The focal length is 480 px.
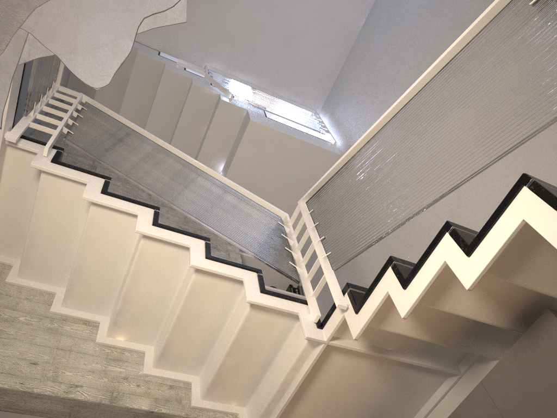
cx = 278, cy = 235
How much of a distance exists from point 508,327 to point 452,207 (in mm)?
1252

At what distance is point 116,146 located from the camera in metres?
3.02

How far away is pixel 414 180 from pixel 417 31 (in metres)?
2.88

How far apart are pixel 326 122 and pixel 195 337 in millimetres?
3617

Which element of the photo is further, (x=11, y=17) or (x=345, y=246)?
(x=345, y=246)

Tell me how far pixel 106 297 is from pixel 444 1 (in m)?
3.53

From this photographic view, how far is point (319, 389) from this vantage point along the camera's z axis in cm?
265

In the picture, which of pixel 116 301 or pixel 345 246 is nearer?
pixel 345 246

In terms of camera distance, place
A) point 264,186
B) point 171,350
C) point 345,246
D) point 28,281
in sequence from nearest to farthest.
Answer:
point 345,246, point 171,350, point 28,281, point 264,186

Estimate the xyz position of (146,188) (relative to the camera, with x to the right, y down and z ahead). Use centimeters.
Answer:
(-75, -27, 275)

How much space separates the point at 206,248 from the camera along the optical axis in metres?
2.58

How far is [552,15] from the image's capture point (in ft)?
5.03

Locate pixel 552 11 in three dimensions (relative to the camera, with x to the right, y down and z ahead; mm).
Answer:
(876, -715, 1537)

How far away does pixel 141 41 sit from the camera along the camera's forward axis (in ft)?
17.2

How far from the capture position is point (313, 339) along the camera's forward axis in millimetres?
2356

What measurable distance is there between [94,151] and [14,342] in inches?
45.6

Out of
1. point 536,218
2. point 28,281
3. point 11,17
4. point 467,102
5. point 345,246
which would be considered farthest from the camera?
point 28,281

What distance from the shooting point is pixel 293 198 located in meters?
5.22

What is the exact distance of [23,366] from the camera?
2515mm

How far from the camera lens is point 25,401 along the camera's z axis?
8.05 feet

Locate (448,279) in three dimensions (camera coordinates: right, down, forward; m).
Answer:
(0.66, 0.17, 1.87)

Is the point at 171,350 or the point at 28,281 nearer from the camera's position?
the point at 171,350

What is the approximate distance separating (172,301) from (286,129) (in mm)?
2670
